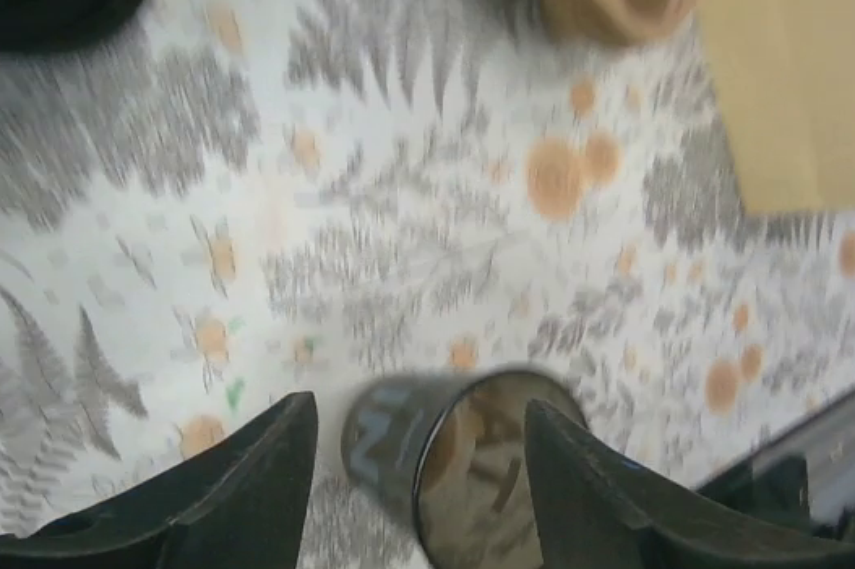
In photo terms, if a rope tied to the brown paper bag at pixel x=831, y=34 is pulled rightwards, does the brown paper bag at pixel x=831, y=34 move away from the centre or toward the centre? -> Away from the centre
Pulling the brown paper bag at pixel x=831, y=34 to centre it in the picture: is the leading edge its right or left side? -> Left
